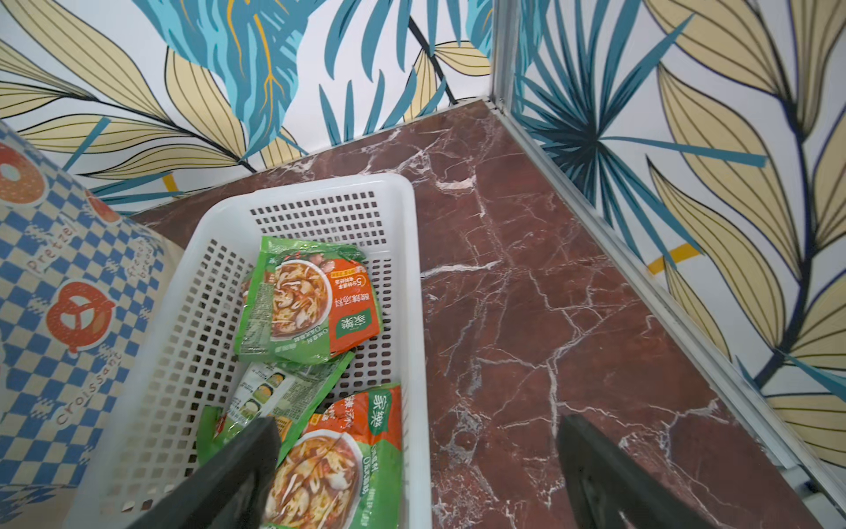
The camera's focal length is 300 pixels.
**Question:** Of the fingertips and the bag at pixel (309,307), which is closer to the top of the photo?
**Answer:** the bag at pixel (309,307)

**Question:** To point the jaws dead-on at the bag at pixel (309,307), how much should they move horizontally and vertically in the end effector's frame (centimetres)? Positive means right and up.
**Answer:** [-13.4, -12.5]

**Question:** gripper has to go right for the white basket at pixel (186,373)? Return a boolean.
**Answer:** false

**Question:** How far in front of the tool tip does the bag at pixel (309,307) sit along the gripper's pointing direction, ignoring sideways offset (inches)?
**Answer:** 9.5

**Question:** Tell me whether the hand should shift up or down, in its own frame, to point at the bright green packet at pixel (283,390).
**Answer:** down

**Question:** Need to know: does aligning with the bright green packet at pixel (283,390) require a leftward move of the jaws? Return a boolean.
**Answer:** true

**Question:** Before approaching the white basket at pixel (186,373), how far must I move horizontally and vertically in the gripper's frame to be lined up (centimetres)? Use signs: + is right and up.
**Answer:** [-23.4, -14.2]

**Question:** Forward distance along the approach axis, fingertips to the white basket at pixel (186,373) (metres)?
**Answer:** 0.156

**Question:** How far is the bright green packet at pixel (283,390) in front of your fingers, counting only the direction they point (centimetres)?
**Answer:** 17.0

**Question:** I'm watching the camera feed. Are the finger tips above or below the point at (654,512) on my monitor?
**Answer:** above

